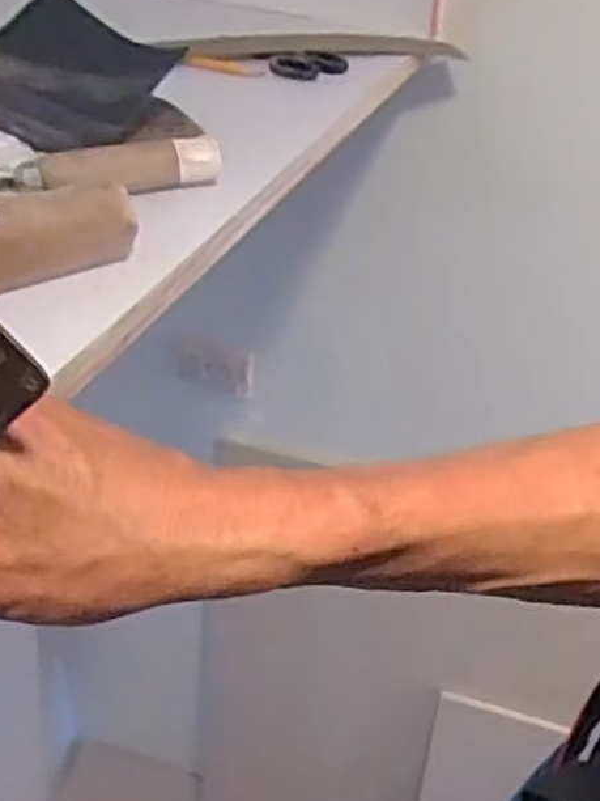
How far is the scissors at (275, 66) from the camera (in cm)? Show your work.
Opposite edges: (187, 67), (349, 67)
Actual span across the view ≈ 13.4 cm
Span in the image = 349 - 187 = 162 px
Focal length ≈ 940 px
Depth = focal length · actual span / span in the image = 940 · 13.4 / 162 = 77.8 cm
